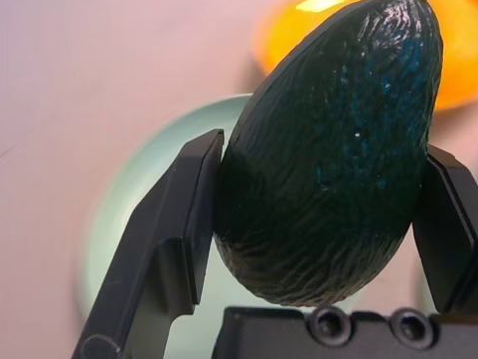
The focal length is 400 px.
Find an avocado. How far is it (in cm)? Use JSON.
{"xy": [321, 170], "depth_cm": 9.6}
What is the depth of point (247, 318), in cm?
6.5
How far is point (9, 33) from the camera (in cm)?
54.3
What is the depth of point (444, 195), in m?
0.100
